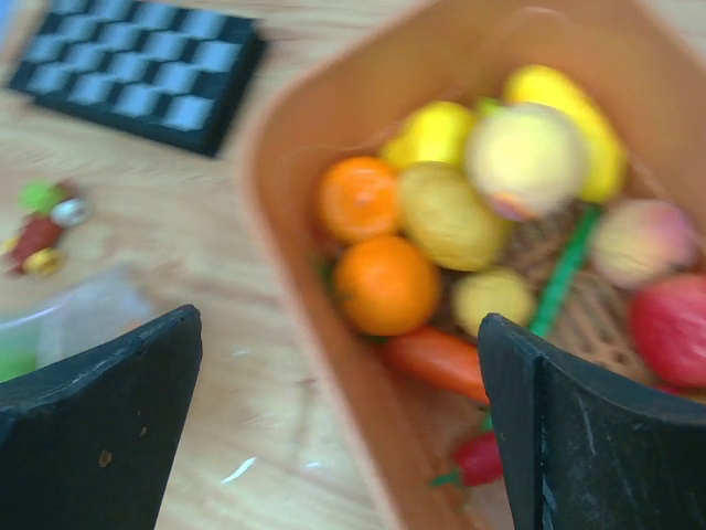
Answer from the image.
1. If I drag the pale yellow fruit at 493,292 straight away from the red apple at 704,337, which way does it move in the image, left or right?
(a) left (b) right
a
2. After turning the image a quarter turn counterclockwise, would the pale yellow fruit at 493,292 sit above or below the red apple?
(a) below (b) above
a
